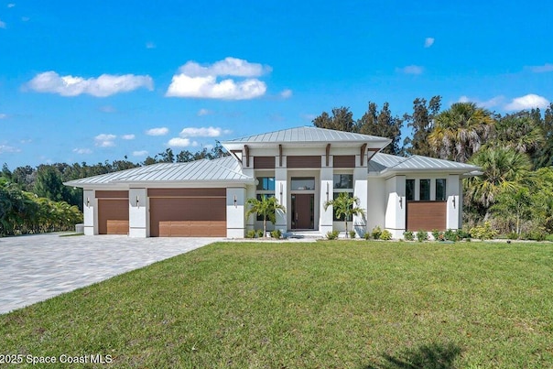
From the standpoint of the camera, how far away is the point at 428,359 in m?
3.82

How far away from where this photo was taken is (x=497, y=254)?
1062 cm

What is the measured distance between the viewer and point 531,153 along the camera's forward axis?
24.5 metres

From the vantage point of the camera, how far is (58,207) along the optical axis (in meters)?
22.6

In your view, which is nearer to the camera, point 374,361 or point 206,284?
point 374,361

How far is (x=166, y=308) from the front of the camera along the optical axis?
217 inches

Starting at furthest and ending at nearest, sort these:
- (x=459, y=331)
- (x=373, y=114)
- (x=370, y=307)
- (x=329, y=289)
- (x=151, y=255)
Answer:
(x=373, y=114)
(x=151, y=255)
(x=329, y=289)
(x=370, y=307)
(x=459, y=331)

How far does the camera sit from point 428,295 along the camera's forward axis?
612 cm

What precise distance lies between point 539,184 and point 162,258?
69.8 ft

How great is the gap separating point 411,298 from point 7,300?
7.53 metres

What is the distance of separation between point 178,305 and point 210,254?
5.62 m

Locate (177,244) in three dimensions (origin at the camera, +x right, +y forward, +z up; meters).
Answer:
(-4.39, 14.41, -2.67)

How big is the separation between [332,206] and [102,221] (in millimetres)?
13477

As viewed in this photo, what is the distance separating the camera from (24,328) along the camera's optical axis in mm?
4752

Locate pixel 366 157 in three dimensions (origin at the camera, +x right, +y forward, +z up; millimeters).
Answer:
(4768, 17012, 1452)

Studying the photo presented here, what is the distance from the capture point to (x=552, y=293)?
20.3 feet

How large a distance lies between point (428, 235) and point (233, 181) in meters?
10.2

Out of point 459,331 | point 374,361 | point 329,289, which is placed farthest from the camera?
point 329,289

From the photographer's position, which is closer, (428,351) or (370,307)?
(428,351)

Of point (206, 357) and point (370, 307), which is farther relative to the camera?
point (370, 307)

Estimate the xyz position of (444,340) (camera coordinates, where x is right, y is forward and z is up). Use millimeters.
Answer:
(2233, 4289, -2067)

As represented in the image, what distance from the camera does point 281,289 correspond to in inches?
257

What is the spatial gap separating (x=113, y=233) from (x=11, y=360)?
16707 millimetres
